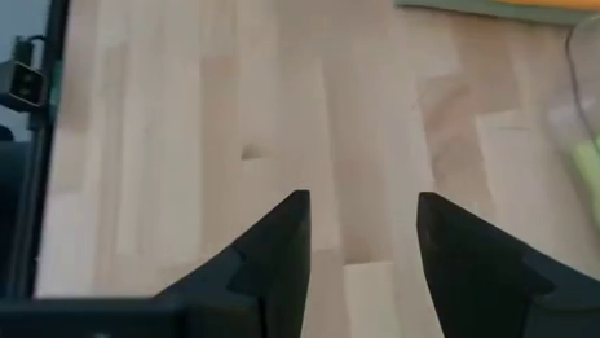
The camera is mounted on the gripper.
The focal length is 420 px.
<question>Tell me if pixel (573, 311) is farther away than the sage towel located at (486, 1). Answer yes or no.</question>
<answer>no</answer>
